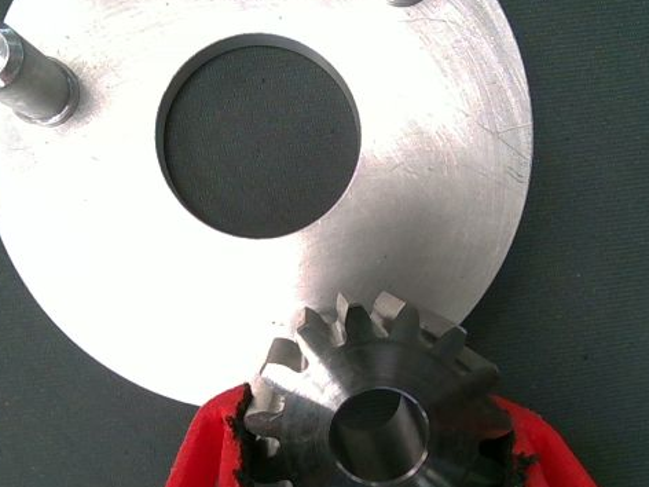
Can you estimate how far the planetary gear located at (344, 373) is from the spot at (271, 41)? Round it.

9 cm.

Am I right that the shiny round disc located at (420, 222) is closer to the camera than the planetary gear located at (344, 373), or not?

No.

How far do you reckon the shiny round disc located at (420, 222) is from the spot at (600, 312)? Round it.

6 cm.

